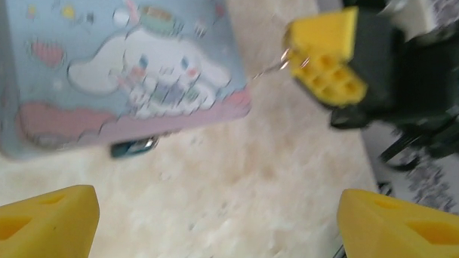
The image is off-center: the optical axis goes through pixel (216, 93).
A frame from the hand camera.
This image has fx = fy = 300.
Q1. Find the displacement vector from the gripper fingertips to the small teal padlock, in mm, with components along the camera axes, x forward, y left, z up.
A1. 128, 62, -6

